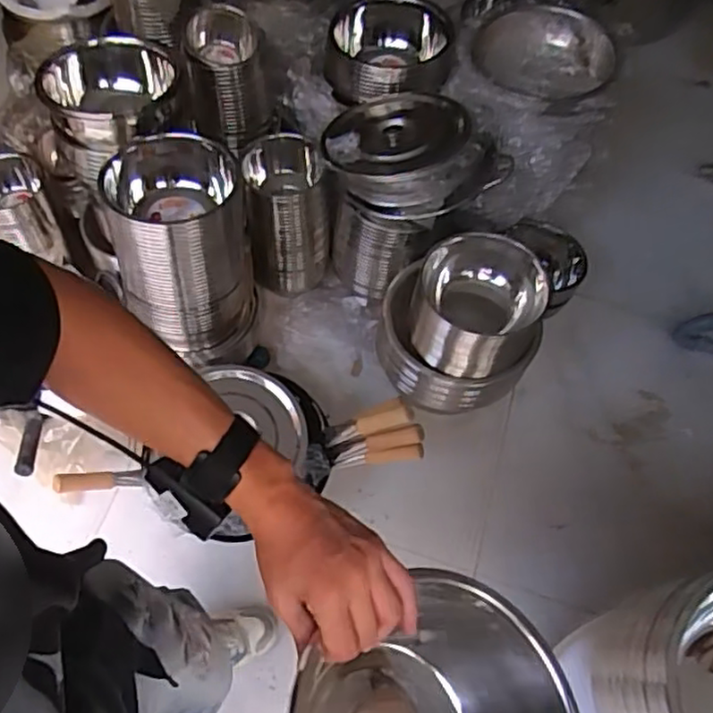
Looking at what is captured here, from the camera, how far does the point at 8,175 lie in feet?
4.753

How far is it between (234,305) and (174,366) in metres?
0.981

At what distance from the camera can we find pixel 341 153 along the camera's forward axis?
1.398 metres

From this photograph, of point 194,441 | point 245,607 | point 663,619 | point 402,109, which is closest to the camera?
point 194,441

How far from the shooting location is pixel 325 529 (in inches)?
18.66

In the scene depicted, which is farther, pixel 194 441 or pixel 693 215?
pixel 693 215

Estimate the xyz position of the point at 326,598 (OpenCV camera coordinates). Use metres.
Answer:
(-0.021, 0.163, 0.444)

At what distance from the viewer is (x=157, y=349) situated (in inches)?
17.52

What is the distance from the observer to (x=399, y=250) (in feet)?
4.993

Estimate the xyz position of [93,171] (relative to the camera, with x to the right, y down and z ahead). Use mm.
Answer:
(-556, -390, 1377)

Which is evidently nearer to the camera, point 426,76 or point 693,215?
point 426,76

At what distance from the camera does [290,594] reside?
0.457 metres

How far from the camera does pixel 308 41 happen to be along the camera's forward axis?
1879 millimetres

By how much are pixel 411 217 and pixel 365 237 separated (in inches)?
6.04

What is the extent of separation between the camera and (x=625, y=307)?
6.087 ft

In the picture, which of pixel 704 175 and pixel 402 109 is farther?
pixel 704 175

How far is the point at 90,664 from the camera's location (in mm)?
459

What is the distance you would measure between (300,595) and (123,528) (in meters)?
0.959

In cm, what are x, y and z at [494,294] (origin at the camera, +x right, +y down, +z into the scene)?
(28.0, -12.5, 144.6)

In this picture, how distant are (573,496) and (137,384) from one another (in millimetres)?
1360

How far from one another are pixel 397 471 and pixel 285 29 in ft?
4.074

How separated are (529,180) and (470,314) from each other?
352mm

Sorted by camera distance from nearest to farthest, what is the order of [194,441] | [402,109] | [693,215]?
[194,441]
[402,109]
[693,215]
